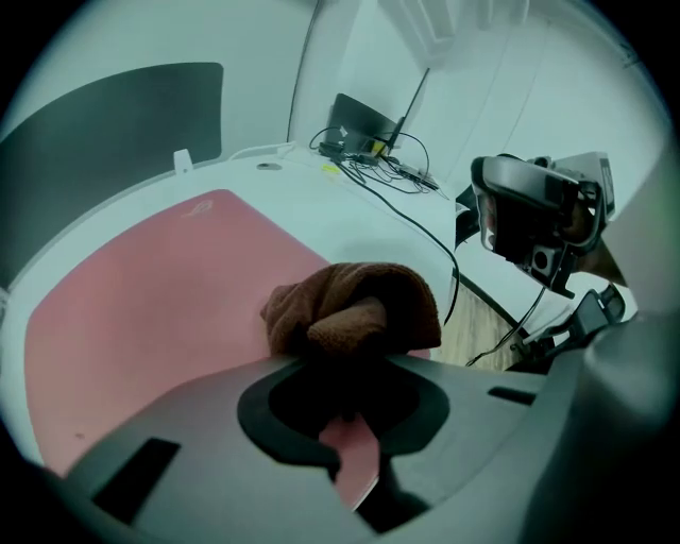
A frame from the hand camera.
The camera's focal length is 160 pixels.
(1) Along the viewing direction, how far away is the spot at column 225, row 290? Use a full sentence.
Solution: From the viewpoint of this photo, the spot at column 225, row 290 is 134 millimetres away.
(2) the depth at the spot at column 322, row 151? Use a full sentence.
Solution: The spot at column 322, row 151 appears at a camera distance of 421 millimetres.
(3) The spot at column 322, row 151 to the spot at column 233, row 197, how far? Use a full sentence.
Solution: The straight-line distance between the spot at column 322, row 151 and the spot at column 233, row 197 is 332 millimetres.
(4) So how far away from us is the spot at column 291, row 255 in this picture? Use a full sentence.
Solution: In camera coordinates, the spot at column 291, row 255 has a depth of 182 millimetres.
